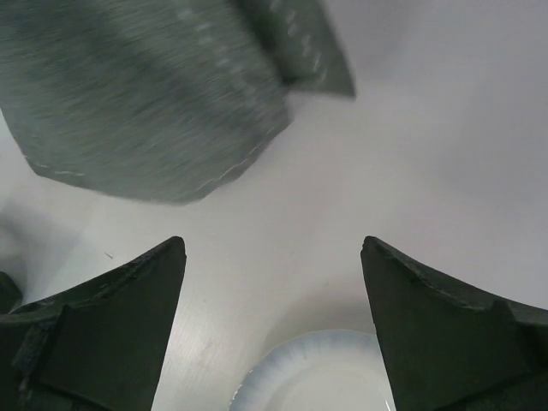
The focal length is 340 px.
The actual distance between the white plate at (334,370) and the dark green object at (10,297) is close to thirty-two centimetres.
